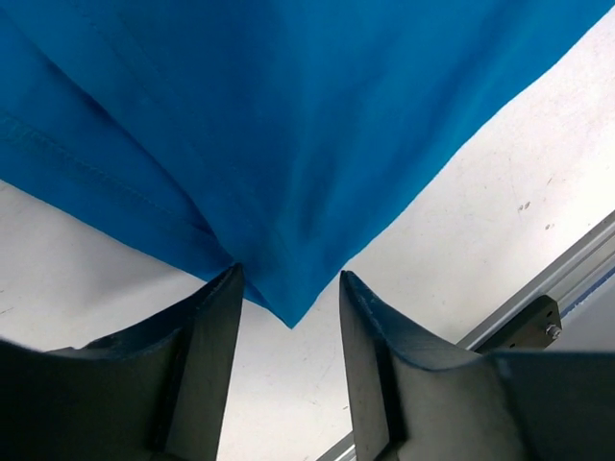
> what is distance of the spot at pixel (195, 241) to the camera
approx. 15.1 centimetres
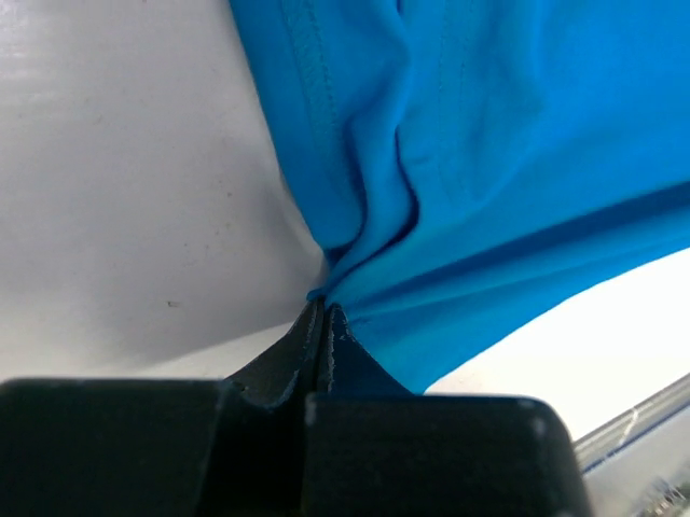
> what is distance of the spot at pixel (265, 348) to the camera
approx. 15.3 centimetres
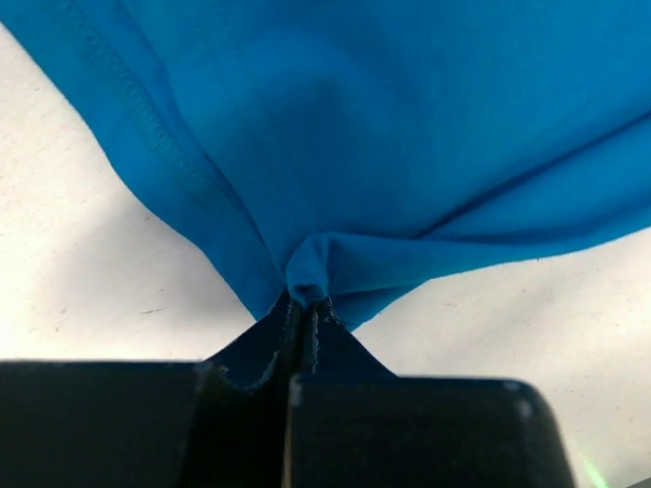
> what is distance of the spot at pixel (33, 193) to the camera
approx. 12.9 centimetres
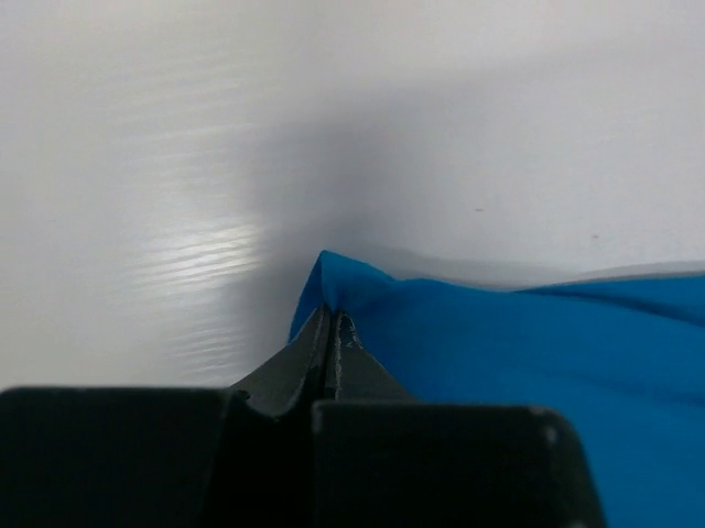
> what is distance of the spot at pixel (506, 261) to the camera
approx. 17.3 centimetres
